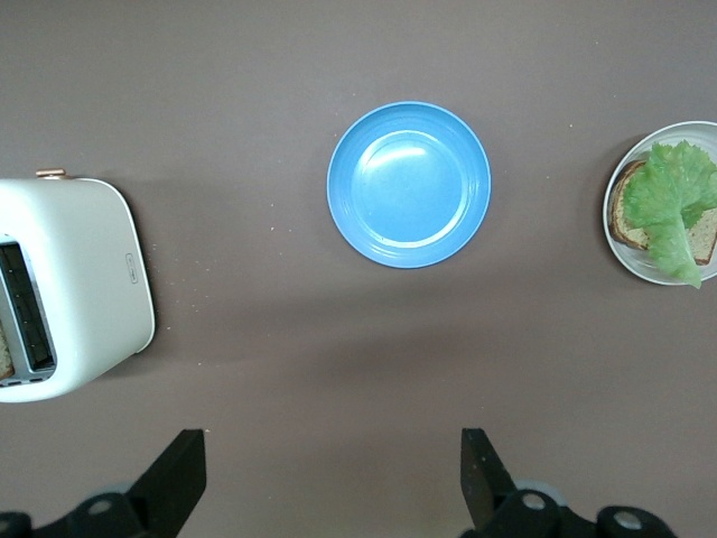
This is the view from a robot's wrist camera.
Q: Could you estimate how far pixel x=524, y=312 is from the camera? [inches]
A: approximately 22.6in
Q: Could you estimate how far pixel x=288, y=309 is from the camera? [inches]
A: approximately 22.8in
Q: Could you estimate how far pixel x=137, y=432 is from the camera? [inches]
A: approximately 24.3in
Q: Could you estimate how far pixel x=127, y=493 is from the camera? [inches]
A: approximately 4.6in
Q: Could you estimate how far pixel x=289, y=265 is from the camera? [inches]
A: approximately 22.4in
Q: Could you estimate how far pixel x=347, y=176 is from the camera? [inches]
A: approximately 21.1in
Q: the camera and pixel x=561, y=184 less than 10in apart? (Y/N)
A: N
